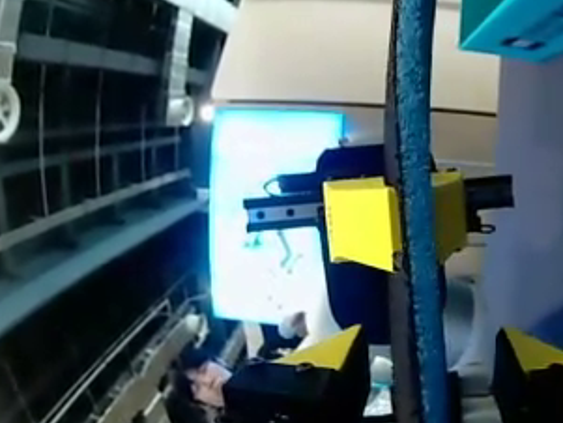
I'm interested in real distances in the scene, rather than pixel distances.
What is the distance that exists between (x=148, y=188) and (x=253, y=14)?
13.756ft

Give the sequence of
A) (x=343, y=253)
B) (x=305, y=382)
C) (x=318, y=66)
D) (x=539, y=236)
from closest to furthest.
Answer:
(x=305, y=382) < (x=343, y=253) < (x=539, y=236) < (x=318, y=66)

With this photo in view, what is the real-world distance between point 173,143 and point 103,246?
6.666 feet

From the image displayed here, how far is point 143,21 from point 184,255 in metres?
3.462

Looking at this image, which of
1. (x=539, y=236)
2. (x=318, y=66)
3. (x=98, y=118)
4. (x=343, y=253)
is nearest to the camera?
(x=343, y=253)

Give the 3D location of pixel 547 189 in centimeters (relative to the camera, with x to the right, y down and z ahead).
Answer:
(38.6, -2.9, 48.3)

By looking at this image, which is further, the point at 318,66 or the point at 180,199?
the point at 180,199

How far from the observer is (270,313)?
195.5 cm

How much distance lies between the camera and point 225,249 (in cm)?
196.1

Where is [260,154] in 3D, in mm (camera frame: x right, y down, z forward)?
(-103, -263, 1860)

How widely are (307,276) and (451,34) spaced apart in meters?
1.433

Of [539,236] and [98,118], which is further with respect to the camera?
[98,118]

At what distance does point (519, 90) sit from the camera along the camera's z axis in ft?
1.958

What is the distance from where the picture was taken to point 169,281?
591.8cm

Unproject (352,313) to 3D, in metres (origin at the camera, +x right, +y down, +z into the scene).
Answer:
(0.037, 0.056, 0.211)

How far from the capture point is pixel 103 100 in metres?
4.589

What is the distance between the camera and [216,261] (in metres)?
1.980

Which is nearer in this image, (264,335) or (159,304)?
(264,335)

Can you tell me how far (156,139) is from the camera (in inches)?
223.17

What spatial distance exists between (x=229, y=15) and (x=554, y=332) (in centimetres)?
595.6

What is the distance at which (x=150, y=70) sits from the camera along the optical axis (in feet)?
16.711

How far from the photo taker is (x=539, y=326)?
0.493m

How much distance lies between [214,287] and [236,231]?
32.4cm
